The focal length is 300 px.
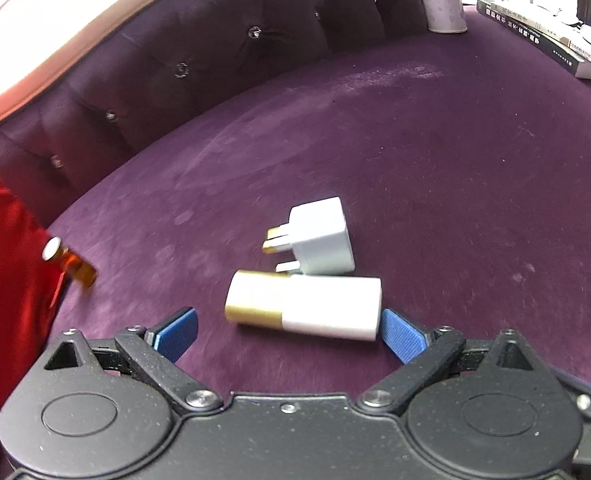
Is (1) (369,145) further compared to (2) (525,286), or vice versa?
(1) (369,145)

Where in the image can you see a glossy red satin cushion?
(3, 260)

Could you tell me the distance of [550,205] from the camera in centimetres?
15.6

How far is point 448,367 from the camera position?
7.9cm

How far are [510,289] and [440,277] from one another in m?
0.05

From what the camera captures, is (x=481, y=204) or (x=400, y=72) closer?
(x=481, y=204)

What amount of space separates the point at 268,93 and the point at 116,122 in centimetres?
18.5

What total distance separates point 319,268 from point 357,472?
0.12 m

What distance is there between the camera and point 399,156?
0.680 feet

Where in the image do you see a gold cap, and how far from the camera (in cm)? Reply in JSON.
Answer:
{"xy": [257, 300], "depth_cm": 15.4}

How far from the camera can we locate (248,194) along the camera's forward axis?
0.22m

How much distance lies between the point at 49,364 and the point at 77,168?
0.33 m

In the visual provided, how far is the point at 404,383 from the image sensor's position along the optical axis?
64 mm

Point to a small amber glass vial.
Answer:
[72,262]

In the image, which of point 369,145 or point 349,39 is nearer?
point 369,145

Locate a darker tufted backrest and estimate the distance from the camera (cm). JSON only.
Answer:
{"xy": [192, 60], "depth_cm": 28.7}

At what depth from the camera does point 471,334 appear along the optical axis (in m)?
0.13

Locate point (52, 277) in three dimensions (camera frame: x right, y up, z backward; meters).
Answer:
(-0.228, -0.034, -0.212)

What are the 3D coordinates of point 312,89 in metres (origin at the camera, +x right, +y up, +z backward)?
(0.018, 0.154, -0.282)

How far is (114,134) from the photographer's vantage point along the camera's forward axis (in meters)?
0.30

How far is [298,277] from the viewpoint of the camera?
0.511ft
